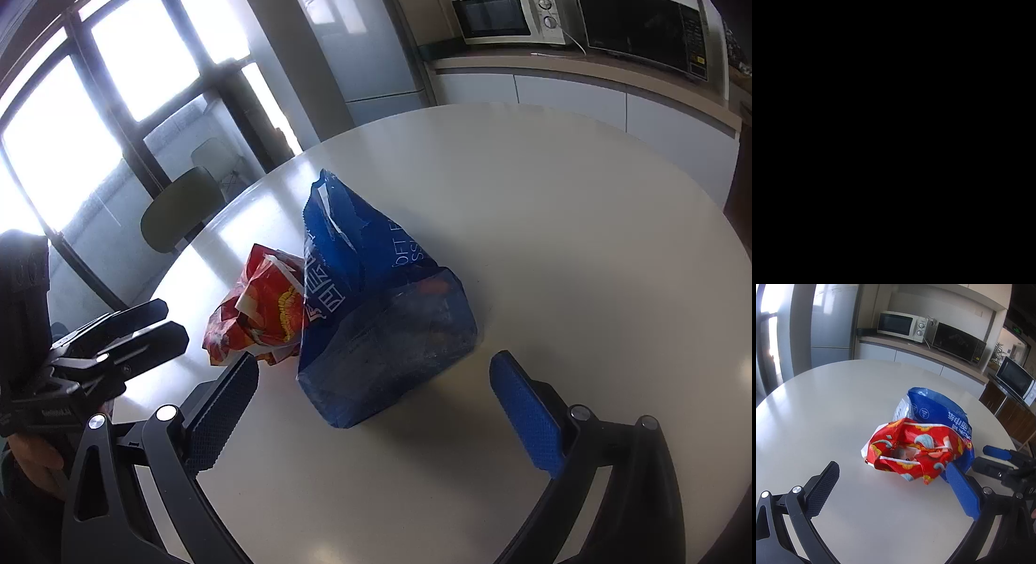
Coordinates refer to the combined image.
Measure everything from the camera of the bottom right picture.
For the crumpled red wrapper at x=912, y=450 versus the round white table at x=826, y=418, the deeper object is the round white table.
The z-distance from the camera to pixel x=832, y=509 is 12.6 cm.
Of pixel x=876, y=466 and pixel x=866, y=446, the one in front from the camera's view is pixel x=876, y=466.
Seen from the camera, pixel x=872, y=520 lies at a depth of 12.9 cm.
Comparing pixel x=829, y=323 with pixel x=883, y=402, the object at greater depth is pixel x=829, y=323.
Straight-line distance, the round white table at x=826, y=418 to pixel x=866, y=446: 11.9 cm.
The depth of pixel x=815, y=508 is 6.0 cm.
